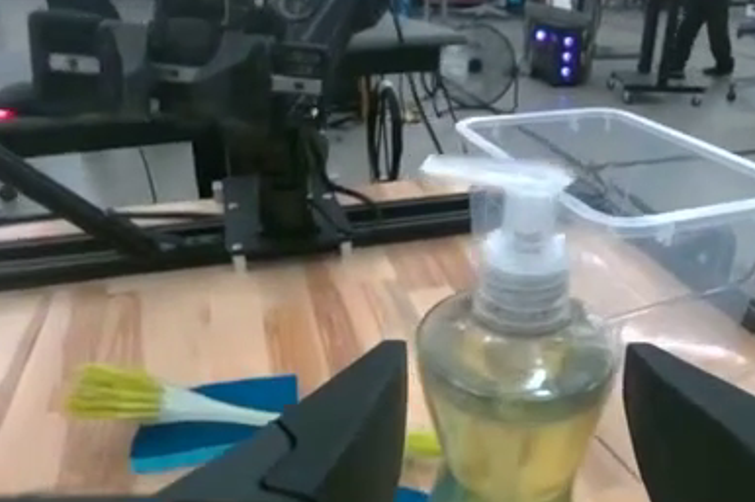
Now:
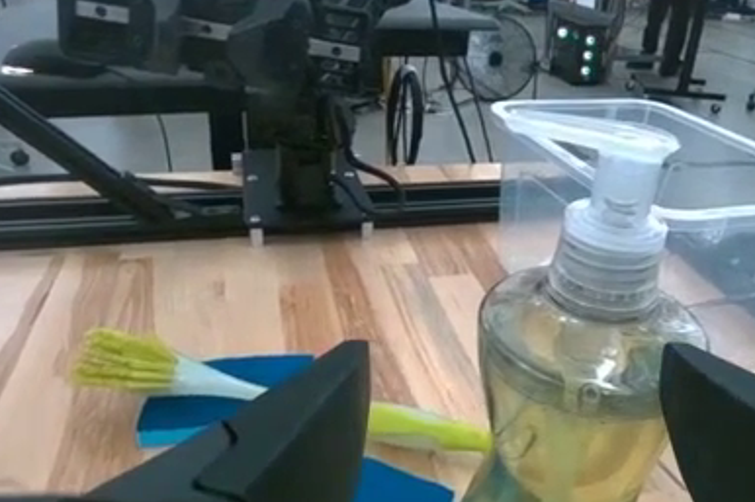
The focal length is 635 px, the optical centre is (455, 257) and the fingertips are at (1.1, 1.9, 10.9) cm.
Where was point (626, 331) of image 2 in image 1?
[544, 343]
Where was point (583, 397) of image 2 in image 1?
[510, 406]
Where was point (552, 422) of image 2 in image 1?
[489, 431]
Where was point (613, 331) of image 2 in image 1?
[533, 344]
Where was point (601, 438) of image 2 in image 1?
[533, 441]
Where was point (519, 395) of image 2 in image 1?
[456, 409]
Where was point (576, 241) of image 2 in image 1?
[492, 269]
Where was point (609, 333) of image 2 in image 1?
[530, 346]
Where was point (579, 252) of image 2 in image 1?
[496, 279]
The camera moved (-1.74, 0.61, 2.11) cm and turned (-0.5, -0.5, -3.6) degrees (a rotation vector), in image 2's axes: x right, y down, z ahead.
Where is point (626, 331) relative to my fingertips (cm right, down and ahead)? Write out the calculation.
Same point in image 1: (544, 343)
Lens distortion: small
Corrected for the turn = (544, 343) rotated by (0.5, 0.5, 3.6) degrees = (544, 343)
Shift in x = 544 − 626 = -82 px
Pixels from centre = 544 − 455 = 89 px
Depth = (focal length × move right − pixels from centre × move ahead) ÷ shift = (635 × (-1.74) − 89 × 2.11) ÷ (-82) = (-1104.9 − 187.79) ÷ (-82) = -1292.69 ÷ (-82) = 15.8 cm
Right of the camera = (x − centre x) × depth ÷ focal length = (626 − 455) × 15.8 ÷ 635 = 4.3 cm
Down from the camera = (y − centre y) × depth ÷ focal length = (331 − 257) × 15.8 ÷ 635 = 1.8 cm
From the fingertips = (right, down, depth) − fingertips = (4.3, 1.8, 15.8) − (1.1, 1.9, 10.9) = (3.2, -0.1, 4.9) cm
Would the fingertips close on that exact spot? no
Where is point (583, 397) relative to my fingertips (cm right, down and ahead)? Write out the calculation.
Same point in image 1: (510, 406)
Lens distortion: small
Corrected for the turn = (510, 406) rotated by (0.5, 0.5, 3.6) degrees = (506, 404)
Shift in x = 506 − 583 = -77 px
Pixels from centre = 506 − 455 = 51 px
Depth = (focal length × move right − pixels from centre × move ahead) ÷ shift = (635 × (-1.74) − 51 × 2.11) ÷ (-77) = (-1104.9 − 107.61) ÷ (-77) = -1212.51 ÷ (-77) = 15.7 cm
Right of the camera = (x − centre x) × depth ÷ focal length = (583 − 455) × 15.7 ÷ 635 = 3.2 cm
Down from the camera = (y − centre y) × depth ÷ focal length = (397 − 257) × 15.7 ÷ 635 = 3.5 cm
From the fingertips = (right, down, depth) − fingertips = (3.2, 3.5, 15.7) − (1.1, 1.9, 10.9) = (2.1, 1.6, 4.8) cm
Would the fingertips close on that exact spot? no
